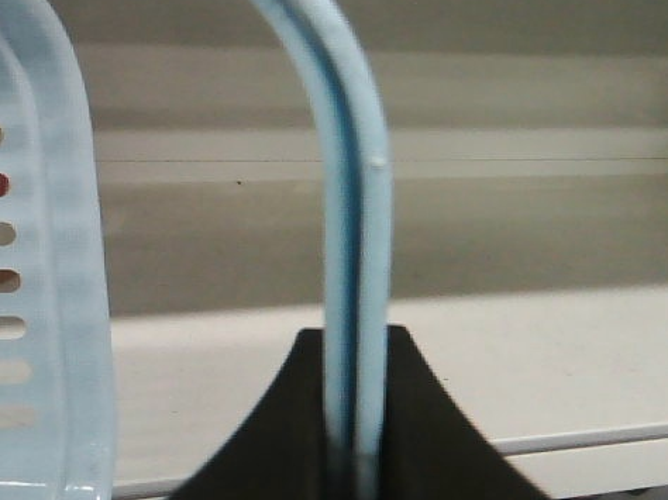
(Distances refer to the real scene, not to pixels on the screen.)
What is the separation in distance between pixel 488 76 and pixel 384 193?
0.572 metres

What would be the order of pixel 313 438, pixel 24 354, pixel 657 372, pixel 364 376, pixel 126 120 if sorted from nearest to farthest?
pixel 313 438, pixel 364 376, pixel 24 354, pixel 657 372, pixel 126 120

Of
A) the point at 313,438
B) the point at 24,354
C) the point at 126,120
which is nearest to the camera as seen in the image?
the point at 313,438

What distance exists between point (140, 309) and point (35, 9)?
1.119 ft

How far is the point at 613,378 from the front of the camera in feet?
1.459

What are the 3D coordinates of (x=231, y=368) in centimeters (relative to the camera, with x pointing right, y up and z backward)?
(-6.5, -7.5, -45.3)

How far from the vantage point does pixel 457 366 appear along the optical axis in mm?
454

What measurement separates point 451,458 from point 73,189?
0.572 ft

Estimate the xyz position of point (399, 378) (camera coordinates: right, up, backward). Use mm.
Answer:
(9, -18, -100)

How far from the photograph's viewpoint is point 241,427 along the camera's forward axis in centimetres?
8.6

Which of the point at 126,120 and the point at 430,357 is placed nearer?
the point at 430,357

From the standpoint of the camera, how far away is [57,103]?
8.11 inches

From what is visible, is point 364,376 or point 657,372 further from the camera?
point 657,372

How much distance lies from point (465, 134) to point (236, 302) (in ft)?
0.947

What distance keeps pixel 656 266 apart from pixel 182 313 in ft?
1.217

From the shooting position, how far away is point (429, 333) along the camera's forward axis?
1.583 feet

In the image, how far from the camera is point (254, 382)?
17.47 inches

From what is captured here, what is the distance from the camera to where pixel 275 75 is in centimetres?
60.6

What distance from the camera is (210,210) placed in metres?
0.611

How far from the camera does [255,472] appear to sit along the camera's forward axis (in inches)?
3.02

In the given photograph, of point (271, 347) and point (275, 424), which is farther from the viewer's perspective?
point (271, 347)

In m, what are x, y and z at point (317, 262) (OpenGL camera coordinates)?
(-0.013, -0.010, -0.572)

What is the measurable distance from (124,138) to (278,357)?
0.897 feet
